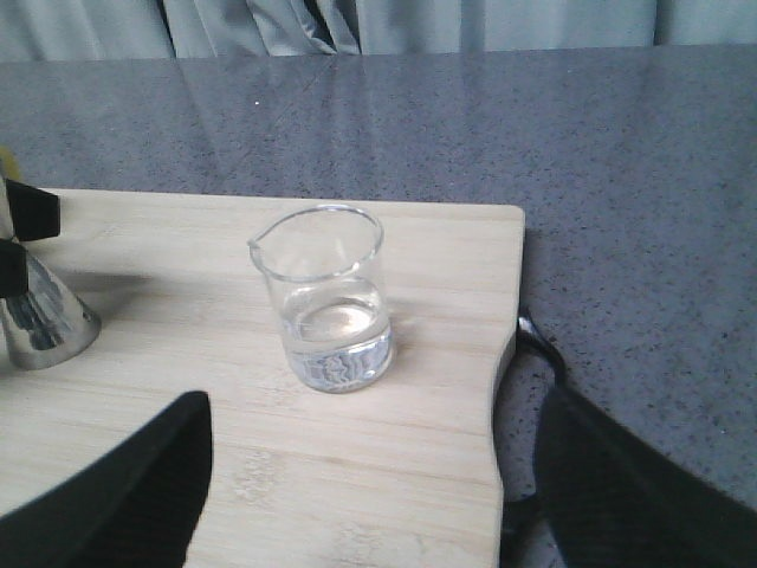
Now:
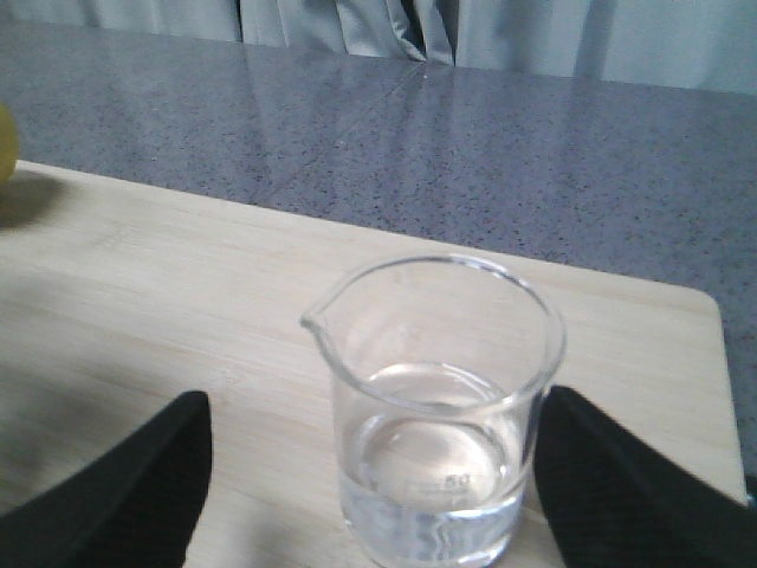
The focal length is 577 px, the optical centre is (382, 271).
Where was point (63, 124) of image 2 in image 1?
[38, 153]
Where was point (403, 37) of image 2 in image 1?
[314, 36]
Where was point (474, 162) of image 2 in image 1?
[375, 137]
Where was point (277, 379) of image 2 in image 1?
[235, 301]
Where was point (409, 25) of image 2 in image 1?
[317, 25]
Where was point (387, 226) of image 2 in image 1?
[309, 196]
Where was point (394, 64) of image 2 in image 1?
[309, 60]
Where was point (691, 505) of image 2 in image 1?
on the gripper
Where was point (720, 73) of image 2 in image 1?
[573, 33]
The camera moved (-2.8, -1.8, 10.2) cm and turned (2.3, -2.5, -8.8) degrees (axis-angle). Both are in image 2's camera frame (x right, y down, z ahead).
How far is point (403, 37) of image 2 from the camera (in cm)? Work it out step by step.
Match in image 1: (314, 36)
Lens distortion: small
Corrected for the turn = (314, 36) rotated by (-2.3, 2.5, 8.8) degrees = (374, 58)
Shift in x = 374 − 403 = -29 px
Pixels from centre = 374 − 382 = -8 px
Depth = (focal length × move right − pixels from centre × move ahead) ÷ shift = (577 × (-2.8) − (-8) × 10.2) ÷ (-29) = (-1615.6 − (-81.6)) ÷ (-29) = -1534 ÷ (-29) = 52.9 cm
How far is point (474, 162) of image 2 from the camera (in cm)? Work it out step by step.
Match in image 1: (375, 137)
Lens distortion: small
Corrected for the turn = (375, 137) rotated by (-2.3, 2.5, 8.8) degrees = (419, 163)
Shift in x = 419 − 474 = -55 px
Pixels from centre = 419 − 382 = 37 px
Depth = (focal length × move right − pixels from centre × move ahead) ÷ shift = (577 × (-2.8) − 37 × 10.2) ÷ (-55) = (-1615.6 − 377.4) ÷ (-55) = -1993 ÷ (-55) = 36.2 cm
